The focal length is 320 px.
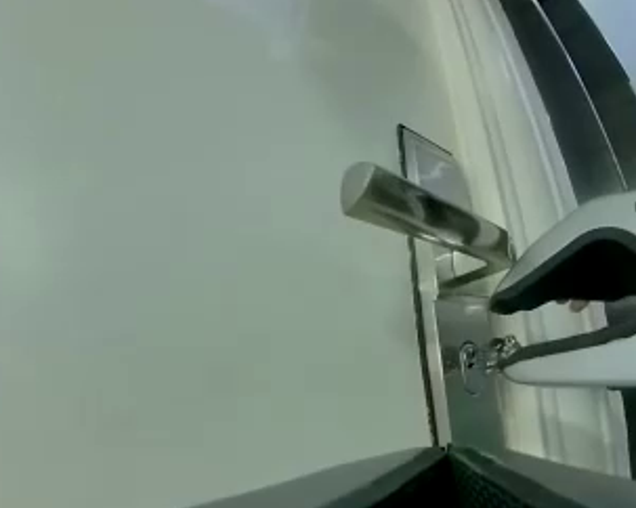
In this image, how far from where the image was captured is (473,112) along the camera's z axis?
0.990ft

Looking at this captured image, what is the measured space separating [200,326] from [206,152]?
8.8 cm

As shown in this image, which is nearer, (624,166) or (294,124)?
(294,124)

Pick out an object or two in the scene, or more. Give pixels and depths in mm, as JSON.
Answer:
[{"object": "handle", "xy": [418, 213], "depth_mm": 135}, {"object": "key", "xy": [481, 355], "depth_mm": 197}]

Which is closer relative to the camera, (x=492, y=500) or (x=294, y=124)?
(x=492, y=500)

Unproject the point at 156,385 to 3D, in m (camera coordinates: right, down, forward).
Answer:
(-0.067, 0.049, 0.125)

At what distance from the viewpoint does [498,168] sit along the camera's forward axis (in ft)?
0.89

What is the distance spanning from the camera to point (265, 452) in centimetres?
13.0

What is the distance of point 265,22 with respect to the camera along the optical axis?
227 millimetres

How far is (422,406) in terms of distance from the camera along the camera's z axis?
0.564 feet

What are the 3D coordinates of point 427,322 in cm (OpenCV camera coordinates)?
(6.9, 4.4, 19.4)

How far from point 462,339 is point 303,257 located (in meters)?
0.12

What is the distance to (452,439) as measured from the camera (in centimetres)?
16.4

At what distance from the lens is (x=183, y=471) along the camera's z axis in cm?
11.5

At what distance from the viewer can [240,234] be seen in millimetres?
165

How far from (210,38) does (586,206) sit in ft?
0.81

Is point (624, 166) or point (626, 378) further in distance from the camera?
point (624, 166)

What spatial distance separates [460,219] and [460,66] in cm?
29.9
